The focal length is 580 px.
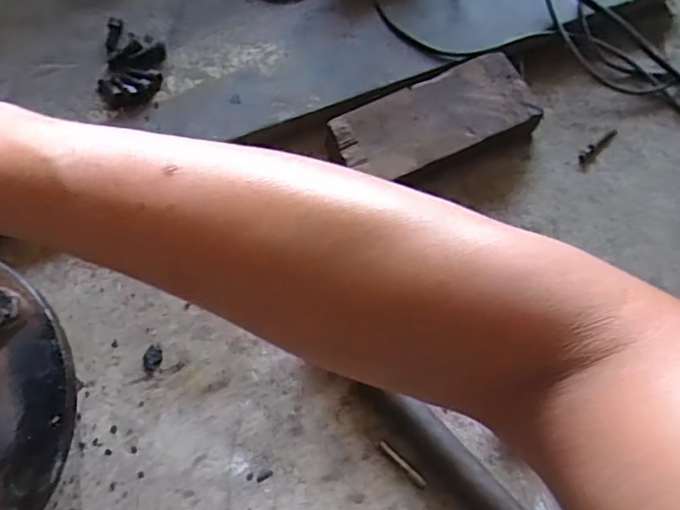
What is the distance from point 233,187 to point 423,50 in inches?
20.66

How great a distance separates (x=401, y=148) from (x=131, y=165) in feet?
1.43

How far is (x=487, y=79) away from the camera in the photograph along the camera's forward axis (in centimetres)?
63.7

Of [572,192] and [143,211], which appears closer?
[143,211]

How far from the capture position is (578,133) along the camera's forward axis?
662 millimetres

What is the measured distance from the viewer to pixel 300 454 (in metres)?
0.55

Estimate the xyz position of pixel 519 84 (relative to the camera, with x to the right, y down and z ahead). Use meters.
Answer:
(0.195, -0.185, 0.639)

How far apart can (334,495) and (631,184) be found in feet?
1.45

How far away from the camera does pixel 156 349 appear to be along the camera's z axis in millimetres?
586

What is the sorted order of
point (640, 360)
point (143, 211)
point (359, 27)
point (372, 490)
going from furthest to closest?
point (359, 27) > point (372, 490) > point (143, 211) > point (640, 360)

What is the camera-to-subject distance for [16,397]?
18.80 inches

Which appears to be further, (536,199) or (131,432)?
(536,199)

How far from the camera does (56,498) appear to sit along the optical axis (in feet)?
1.77

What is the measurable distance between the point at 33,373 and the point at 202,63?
1.278ft

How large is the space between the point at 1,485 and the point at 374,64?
54.5cm

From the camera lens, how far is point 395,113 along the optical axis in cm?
62.6

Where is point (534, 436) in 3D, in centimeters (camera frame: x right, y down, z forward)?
(6.2, 5.8, 18.7)

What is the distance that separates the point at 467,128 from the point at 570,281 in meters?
0.45

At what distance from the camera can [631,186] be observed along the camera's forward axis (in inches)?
24.83

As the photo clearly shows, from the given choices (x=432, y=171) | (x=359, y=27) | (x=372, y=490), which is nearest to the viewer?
(x=372, y=490)

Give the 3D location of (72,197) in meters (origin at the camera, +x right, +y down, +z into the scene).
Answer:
(-0.095, -0.020, 0.204)

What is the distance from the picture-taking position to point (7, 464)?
0.45m
